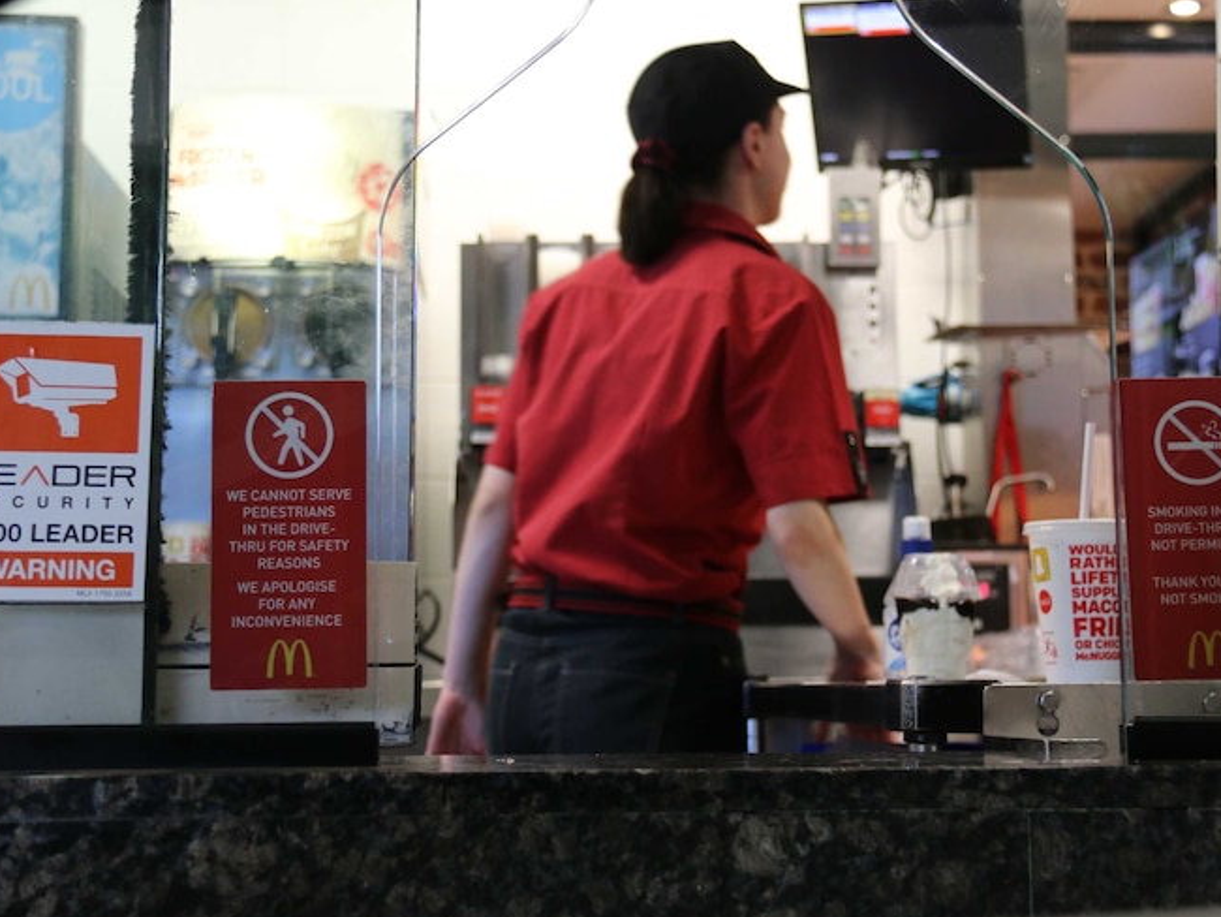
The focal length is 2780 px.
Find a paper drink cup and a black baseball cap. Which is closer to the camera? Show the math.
Paper drink cup: pixel (1075, 598), depth ~ 274.6 cm
Black baseball cap: pixel (701, 96), depth ~ 372.4 cm
Compare the depths: 274.6 < 372.4
Answer: paper drink cup
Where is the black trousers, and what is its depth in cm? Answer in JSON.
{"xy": [615, 684], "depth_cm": 351.6}
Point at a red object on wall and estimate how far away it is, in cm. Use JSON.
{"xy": [288, 534], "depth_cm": 247.8}
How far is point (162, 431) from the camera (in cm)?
248.8
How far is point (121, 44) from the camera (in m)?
2.537
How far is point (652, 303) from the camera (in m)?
3.591
